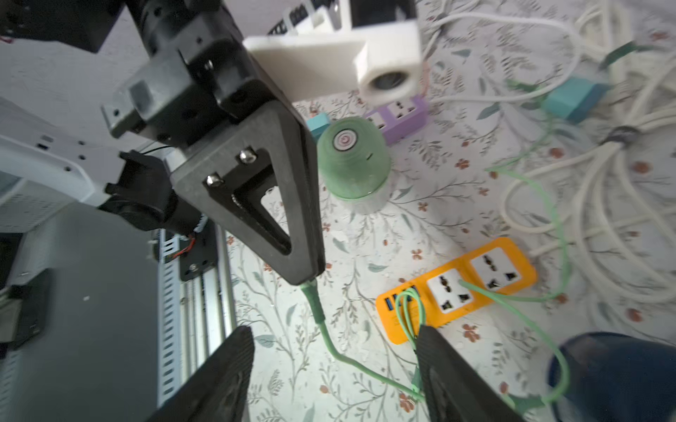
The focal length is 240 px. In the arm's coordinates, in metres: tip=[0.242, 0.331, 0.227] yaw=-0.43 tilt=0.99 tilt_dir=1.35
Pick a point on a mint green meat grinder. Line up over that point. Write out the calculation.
Mint green meat grinder: pixel (353, 161)
Spot straight below the gripper: (390, 342)
Gap right in the image ~ -0.012 m
Gap up in the image ~ 0.158 m
Image right, in the arm's axes = (cos(yaw), sin(yaw)) = (cos(-0.43), sin(-0.43)) = (0.909, -0.417)
Image up, in the arm's axes = (-sin(yaw), cos(yaw)) = (0.417, 0.909)
Move = gap right * image right + gap up * image up = -0.012 * (0.909, -0.417) + 0.158 * (0.417, 0.909) = (0.055, 0.149) m
Target = tip + move = (0.242, 0.331) + (0.055, 0.149) = (0.297, 0.480) m
Length of the move = sqrt(0.055**2 + 0.149**2) = 0.159 m
Lined up already (within 0.02 m)? 0.159 >= 0.02, so no
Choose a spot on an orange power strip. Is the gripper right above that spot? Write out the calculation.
Orange power strip: pixel (457, 288)
Spot straight below the gripper: (390, 342)
Gap right in the image ~ 0.076 m
Gap up in the image ~ 0.047 m
Image right, in the arm's axes = (cos(yaw), sin(yaw)) = (cos(-0.43), sin(-0.43)) = (0.909, -0.417)
Image up, in the arm's axes = (-sin(yaw), cos(yaw)) = (0.417, 0.909)
Move = gap right * image right + gap up * image up = 0.076 * (0.909, -0.417) + 0.047 * (0.417, 0.909) = (0.089, 0.011) m
Target = tip + move = (0.242, 0.331) + (0.089, 0.011) = (0.331, 0.342) m
Length of the move = sqrt(0.089**2 + 0.011**2) = 0.090 m
Lined up (within 0.02 m)? 0.090 >= 0.02, so no
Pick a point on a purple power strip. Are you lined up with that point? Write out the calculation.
Purple power strip: pixel (402, 113)
Spot straight below the gripper: (390, 342)
Gap right in the image ~ 0.050 m
Gap up in the image ~ 0.285 m
Image right, in the arm's axes = (cos(yaw), sin(yaw)) = (cos(-0.43), sin(-0.43)) = (0.909, -0.417)
Image up, in the arm's axes = (-sin(yaw), cos(yaw)) = (0.417, 0.909)
Move = gap right * image right + gap up * image up = 0.050 * (0.909, -0.417) + 0.285 * (0.417, 0.909) = (0.164, 0.238) m
Target = tip + move = (0.242, 0.331) + (0.164, 0.238) = (0.406, 0.569) m
Length of the move = sqrt(0.164**2 + 0.238**2) = 0.289 m
Lined up (within 0.02 m)? 0.289 >= 0.02, so no
